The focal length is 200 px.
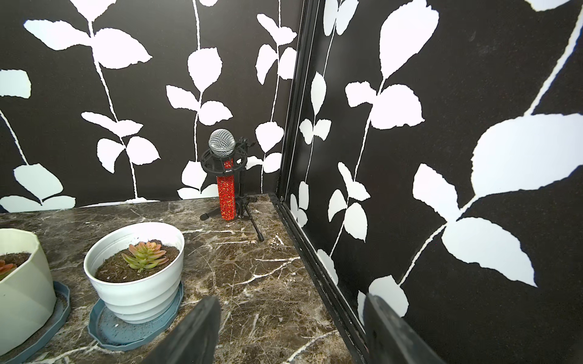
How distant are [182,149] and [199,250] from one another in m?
0.29

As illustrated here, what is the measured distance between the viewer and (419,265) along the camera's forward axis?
0.33 metres

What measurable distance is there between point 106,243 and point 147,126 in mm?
325

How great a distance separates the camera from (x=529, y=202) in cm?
21.9

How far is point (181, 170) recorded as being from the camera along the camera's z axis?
635mm

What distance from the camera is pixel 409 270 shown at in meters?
0.35

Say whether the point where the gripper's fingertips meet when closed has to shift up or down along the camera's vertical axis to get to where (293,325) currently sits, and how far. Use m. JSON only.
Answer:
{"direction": "down", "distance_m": 0.194}

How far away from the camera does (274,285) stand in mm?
451

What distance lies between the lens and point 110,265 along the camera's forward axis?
1.079 ft

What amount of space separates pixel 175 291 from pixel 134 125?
414mm

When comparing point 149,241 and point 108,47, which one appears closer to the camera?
point 149,241

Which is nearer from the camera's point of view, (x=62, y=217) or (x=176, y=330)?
(x=176, y=330)

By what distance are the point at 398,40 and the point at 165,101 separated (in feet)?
1.77

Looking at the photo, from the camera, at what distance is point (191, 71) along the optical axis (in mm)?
520

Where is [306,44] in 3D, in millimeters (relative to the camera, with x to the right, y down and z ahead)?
(51, -372, 571)

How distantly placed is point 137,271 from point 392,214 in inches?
17.46

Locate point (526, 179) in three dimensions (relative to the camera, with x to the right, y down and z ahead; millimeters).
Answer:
(257, -8, 219)

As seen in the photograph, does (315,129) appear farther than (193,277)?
Yes

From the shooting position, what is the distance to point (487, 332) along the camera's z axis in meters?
0.26

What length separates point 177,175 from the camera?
637 mm

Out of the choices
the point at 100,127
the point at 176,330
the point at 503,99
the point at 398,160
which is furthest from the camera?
the point at 100,127

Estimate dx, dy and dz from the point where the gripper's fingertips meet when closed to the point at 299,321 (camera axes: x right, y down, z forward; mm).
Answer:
(21, 192, 301)

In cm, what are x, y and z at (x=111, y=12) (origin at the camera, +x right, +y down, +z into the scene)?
(-36.5, -33.6, 42.1)

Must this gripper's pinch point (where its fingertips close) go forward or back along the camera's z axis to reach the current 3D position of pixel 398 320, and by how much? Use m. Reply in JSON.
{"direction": "back", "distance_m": 0.022}

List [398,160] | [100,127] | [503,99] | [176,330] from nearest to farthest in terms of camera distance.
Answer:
[176,330]
[503,99]
[398,160]
[100,127]

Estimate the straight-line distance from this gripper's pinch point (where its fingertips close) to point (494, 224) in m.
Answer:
0.29

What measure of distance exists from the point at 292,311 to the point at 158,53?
61.7 cm
